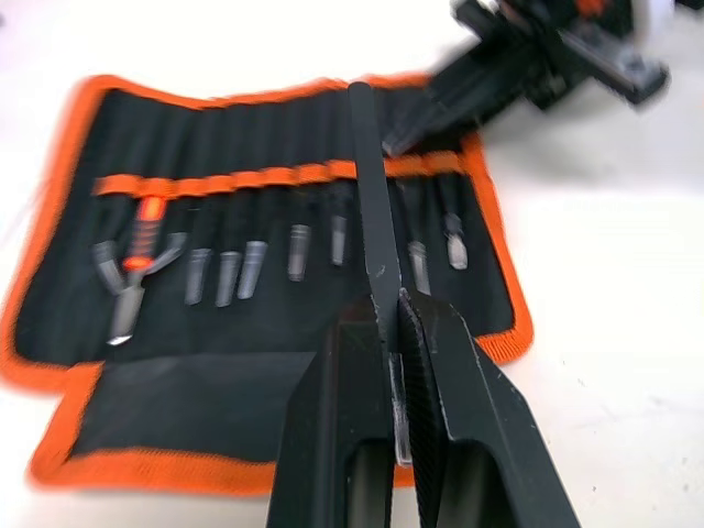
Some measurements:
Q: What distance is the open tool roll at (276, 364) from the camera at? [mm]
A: I'd estimate 165 millimeters.
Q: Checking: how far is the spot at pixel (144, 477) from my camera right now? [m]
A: I'd estimate 0.141 meters.
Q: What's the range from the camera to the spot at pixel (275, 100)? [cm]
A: That's 24.4 centimeters.
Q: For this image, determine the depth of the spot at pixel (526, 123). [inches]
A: I'd say 8.5 inches.
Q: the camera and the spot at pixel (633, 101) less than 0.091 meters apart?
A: No.
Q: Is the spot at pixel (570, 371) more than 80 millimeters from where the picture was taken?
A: Yes.
